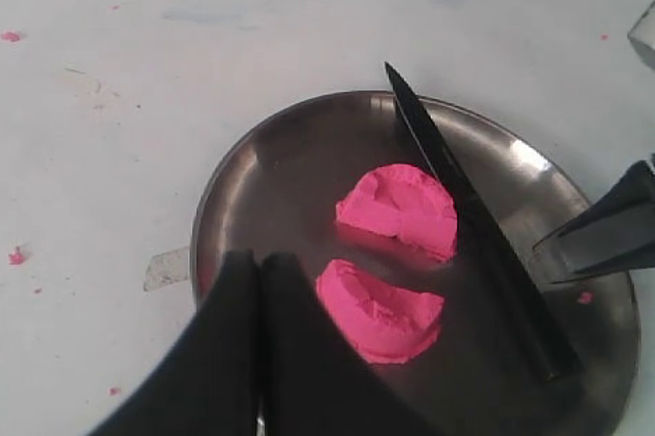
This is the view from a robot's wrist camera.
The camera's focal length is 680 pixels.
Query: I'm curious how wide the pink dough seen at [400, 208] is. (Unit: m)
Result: 0.065
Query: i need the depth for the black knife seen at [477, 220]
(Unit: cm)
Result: 41.9
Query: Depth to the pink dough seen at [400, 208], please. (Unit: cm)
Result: 42.6
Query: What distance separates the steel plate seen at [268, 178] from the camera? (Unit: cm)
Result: 46.0
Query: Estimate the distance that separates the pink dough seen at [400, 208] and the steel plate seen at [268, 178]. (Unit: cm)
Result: 8.9
